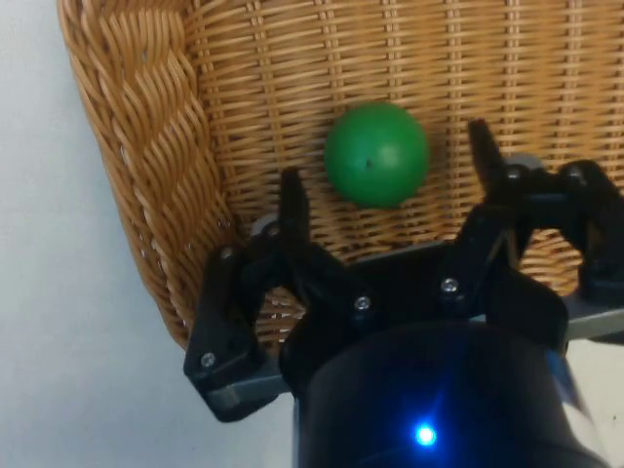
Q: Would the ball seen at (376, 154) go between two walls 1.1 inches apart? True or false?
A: False.
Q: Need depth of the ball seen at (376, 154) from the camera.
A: Maybe 249 millimetres.
